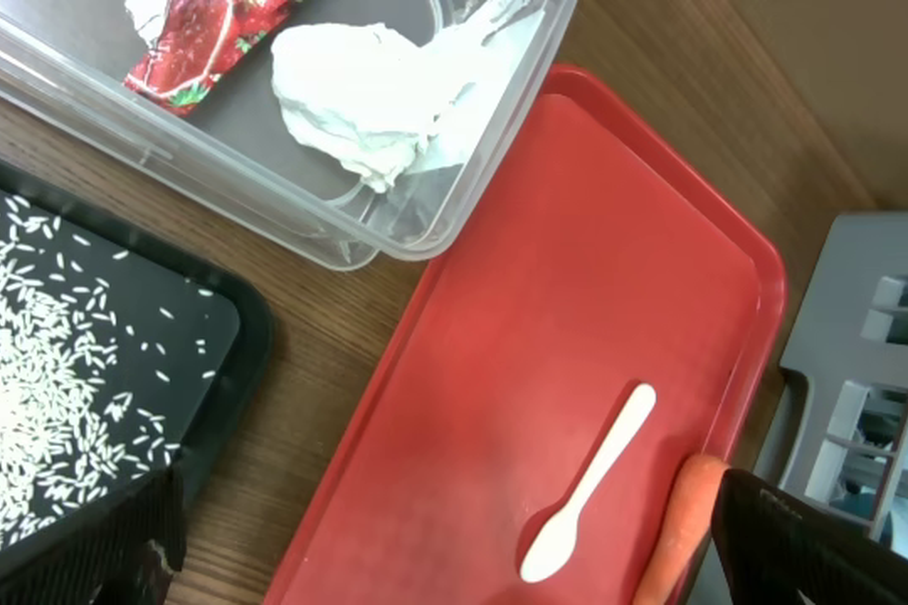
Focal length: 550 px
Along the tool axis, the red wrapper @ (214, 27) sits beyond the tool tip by 204 mm.
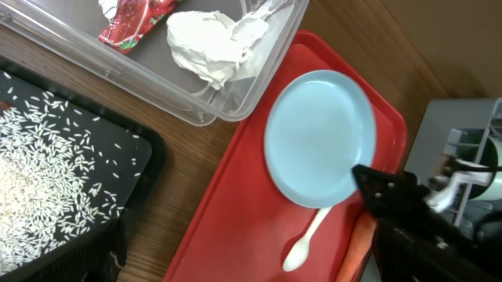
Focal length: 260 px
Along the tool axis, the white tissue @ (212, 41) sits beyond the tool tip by 191 mm.
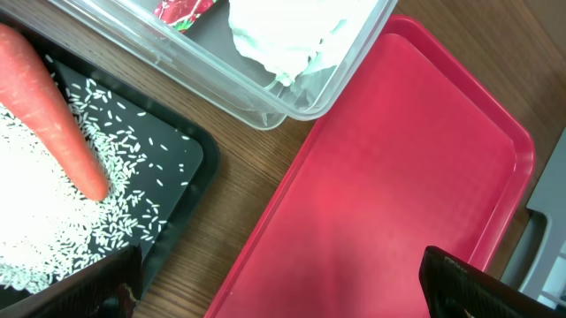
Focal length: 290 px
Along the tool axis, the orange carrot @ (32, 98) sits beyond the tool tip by 114 mm.
